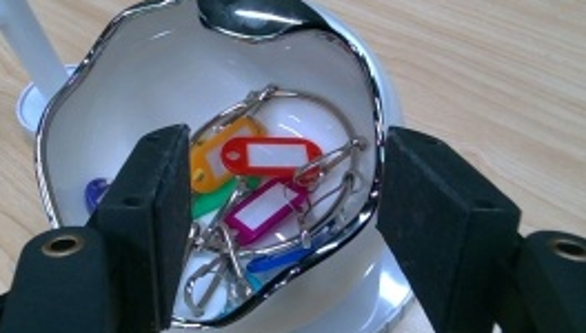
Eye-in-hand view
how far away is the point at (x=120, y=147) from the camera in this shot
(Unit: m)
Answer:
Its depth is about 0.212 m.
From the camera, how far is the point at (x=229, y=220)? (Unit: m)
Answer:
That's 0.210 m.
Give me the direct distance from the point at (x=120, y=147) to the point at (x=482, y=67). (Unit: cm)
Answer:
I get 21.2 cm.
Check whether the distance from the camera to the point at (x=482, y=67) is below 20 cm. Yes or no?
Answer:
no
